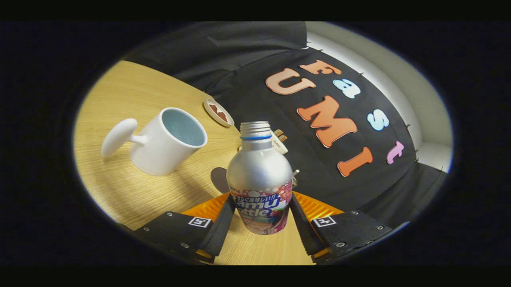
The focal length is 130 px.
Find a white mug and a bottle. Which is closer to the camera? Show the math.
White mug: at (178, 132), depth ~ 18.5 cm
Bottle: at (260, 173), depth ~ 10.4 cm
Depths: 10.4 < 18.5
Closer: bottle
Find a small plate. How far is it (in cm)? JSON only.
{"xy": [208, 102], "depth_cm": 52.0}
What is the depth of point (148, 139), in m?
0.117
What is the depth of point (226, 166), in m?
0.387
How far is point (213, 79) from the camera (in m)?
0.769
